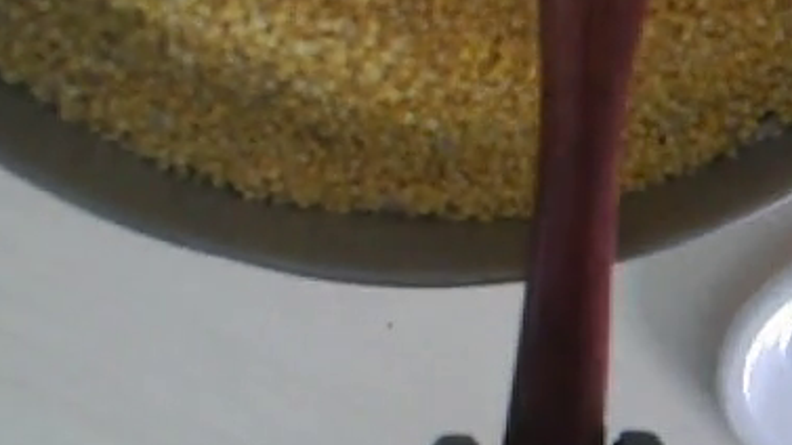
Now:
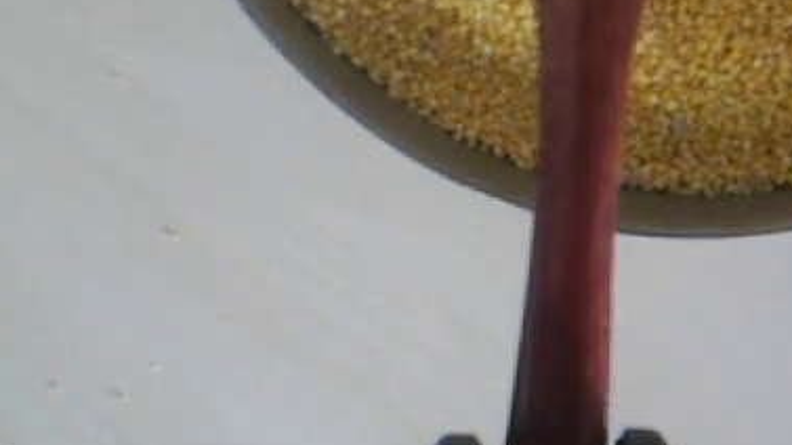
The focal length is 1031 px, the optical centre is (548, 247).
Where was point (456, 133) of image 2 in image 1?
[160, 161]
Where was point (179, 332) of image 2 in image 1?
out of view
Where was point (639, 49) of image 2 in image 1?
[387, 58]
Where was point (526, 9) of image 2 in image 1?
[234, 12]
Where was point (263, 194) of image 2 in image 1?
out of view
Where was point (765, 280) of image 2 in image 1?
hidden
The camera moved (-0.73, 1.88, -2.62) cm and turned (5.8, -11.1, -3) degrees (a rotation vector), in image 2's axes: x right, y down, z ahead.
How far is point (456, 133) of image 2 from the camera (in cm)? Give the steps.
Match in image 1: (160, 161)
Lens distortion: small
Without the rotation = (160, 161) rotated by (-5.8, 11.1, 3) degrees = (378, 254)
Parallax in y = 254 - 133 = 121 px
Pixels from centre = 254 - 247 = 7 px
Depth = (focal length * move down - pixels from centre * move ahead) / parallax = (1031 * 1.88 - 7 * (-2.62)) / 121 = (1938.28 - (-18.34)) / 121 = 1956.62 / 121 = 16.2 cm
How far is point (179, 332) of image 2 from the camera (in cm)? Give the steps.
Match in image 1: out of view, so can't triangulate
Estimated depth ~ 24.7 cm
